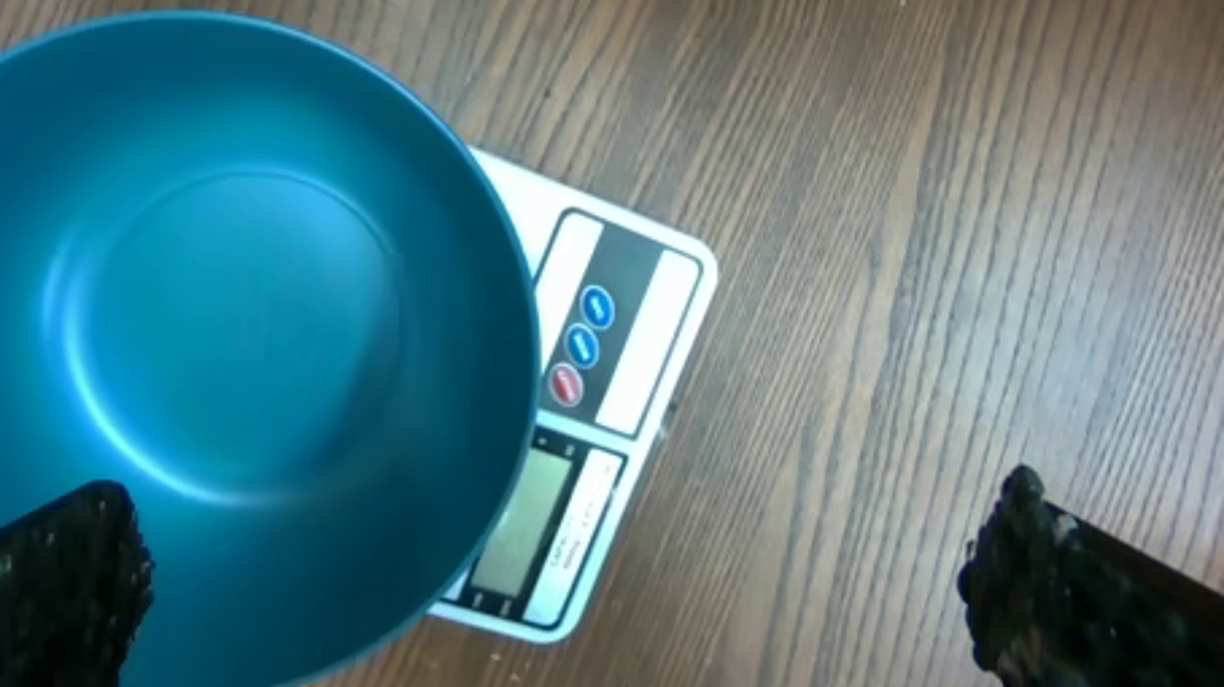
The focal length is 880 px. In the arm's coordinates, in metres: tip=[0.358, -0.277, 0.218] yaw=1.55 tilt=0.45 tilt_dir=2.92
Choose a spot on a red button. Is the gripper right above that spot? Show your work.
Red button: at (562, 381)
Where the gripper would land: (525, 352)
Error right in the picture ~ 0.016 m
Error up in the picture ~ -0.024 m
Picture right, in the arm's axes = (cos(yaw), sin(yaw)) = (cos(1.55), sin(1.55)) = (0.021, 1.000)
Picture up, in the arm's axes = (-sin(yaw), cos(yaw)) = (-1.000, 0.021)
Move = error right * picture right + error up * picture up = 0.016 * (0.021, 1.000) + (-0.024) * (-1.000, 0.021) = (0.024, 0.015) m
Target = tip + move = (0.358, -0.277) + (0.024, 0.015) = (0.382, -0.262) m
Distance to move = sqrt(0.024**2 + 0.015**2) = 0.028 m
Lined up (within 0.02 m)? 0.028 >= 0.02, so no
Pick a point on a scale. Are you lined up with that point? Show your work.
Scale: at (621, 273)
Where the gripper would land: (525, 352)
Error right in the picture ~ 0.037 m
Error up in the picture ~ 0.014 m
Picture right, in the arm's axes = (cos(yaw), sin(yaw)) = (cos(1.55), sin(1.55)) = (0.021, 1.000)
Picture up, in the arm's axes = (-sin(yaw), cos(yaw)) = (-1.000, 0.021)
Move = error right * picture right + error up * picture up = 0.037 * (0.021, 1.000) + 0.014 * (-1.000, 0.021) = (-0.013, 0.037) m
Target = tip + move = (0.358, -0.277) + (-0.013, 0.037) = (0.345, -0.240) m
Distance to move = sqrt((-0.013)**2 + 0.037**2) = 0.039 m
Lined up (within 0.02 m)? 0.039 >= 0.02, so no
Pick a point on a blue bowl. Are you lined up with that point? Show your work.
Blue bowl: at (173, 286)
Where the gripper would land: (525, 352)
Error right in the picture ~ -0.105 m
Error up in the picture ~ 0.011 m
Picture right, in the arm's axes = (cos(yaw), sin(yaw)) = (cos(1.55), sin(1.55)) = (0.021, 1.000)
Picture up, in the arm's axes = (-sin(yaw), cos(yaw)) = (-1.000, 0.021)
Move = error right * picture right + error up * picture up = -0.105 * (0.021, 1.000) + 0.011 * (-1.000, 0.021) = (-0.013, -0.105) m
Target = tip + move = (0.358, -0.277) + (-0.013, -0.105) = (0.345, -0.382) m
Distance to move = sqrt((-0.013)**2 + (-0.105)**2) = 0.106 m
Lined up (within 0.02 m)? 0.106 >= 0.02, so no
